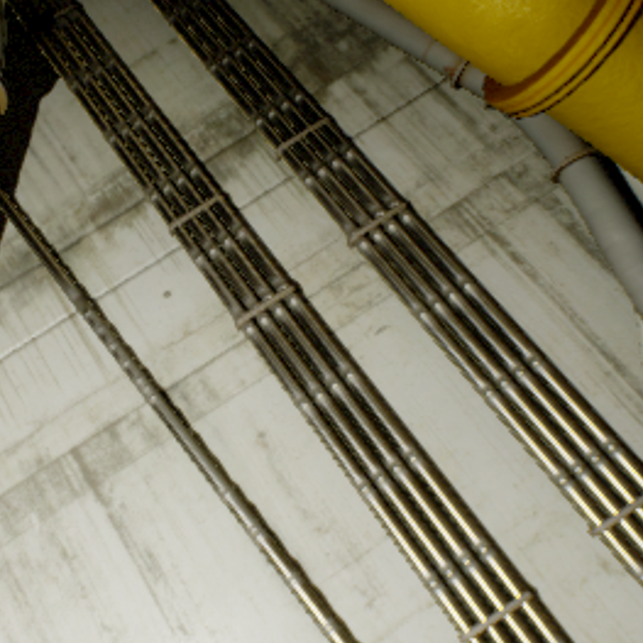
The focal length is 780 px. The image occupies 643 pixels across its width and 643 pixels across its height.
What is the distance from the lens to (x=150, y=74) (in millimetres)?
5821

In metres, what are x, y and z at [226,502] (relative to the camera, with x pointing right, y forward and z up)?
(-0.58, 4.52, -1.05)

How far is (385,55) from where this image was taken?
19.2 ft

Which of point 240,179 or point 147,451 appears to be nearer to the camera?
point 147,451

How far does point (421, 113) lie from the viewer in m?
5.66

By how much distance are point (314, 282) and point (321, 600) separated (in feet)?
6.42

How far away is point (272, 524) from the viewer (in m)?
4.61

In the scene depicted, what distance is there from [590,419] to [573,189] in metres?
1.39

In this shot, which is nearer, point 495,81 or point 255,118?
point 495,81

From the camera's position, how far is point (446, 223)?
5342 mm

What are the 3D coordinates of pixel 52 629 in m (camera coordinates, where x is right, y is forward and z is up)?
(-1.58, 4.35, -1.81)

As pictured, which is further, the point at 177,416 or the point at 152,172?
the point at 152,172

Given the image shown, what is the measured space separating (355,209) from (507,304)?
43.6 inches

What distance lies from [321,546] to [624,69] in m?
2.96

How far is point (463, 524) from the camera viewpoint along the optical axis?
4493 mm

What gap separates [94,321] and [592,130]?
10.1 feet

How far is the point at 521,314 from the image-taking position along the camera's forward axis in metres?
5.11

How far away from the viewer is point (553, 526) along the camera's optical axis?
15.2ft

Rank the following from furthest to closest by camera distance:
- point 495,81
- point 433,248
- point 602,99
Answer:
point 433,248 > point 495,81 > point 602,99

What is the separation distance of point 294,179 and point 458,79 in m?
1.23

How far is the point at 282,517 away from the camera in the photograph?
15.2ft

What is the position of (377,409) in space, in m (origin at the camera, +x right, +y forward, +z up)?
(0.28, 4.73, -0.52)

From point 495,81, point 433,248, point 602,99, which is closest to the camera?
point 602,99
